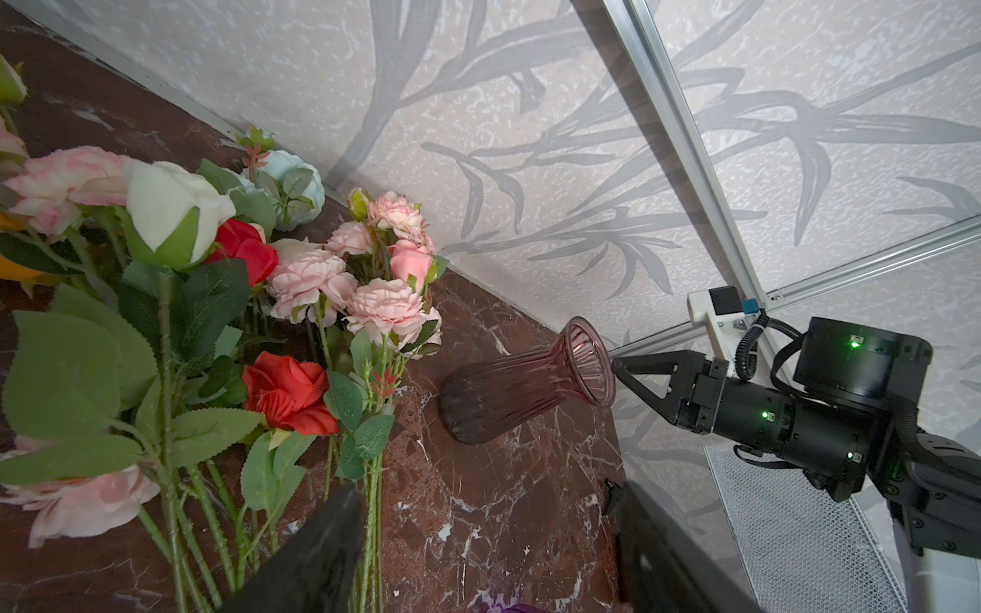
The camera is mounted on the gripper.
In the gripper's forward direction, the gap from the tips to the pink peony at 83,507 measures 6.1 cm.
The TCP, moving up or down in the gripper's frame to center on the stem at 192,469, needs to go 11.3 cm down.
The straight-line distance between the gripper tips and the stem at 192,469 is 25.5 cm.
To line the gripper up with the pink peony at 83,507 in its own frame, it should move 21.7 cm left and 8.7 cm down.
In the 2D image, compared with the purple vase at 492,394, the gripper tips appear lower.
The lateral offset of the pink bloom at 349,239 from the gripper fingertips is 13.9 cm left.
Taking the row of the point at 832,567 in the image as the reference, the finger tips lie above it.
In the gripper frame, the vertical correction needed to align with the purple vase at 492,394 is 19.2 cm down.
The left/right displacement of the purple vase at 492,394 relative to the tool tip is 0.8 cm right.
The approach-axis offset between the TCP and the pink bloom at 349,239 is 28.4 cm.
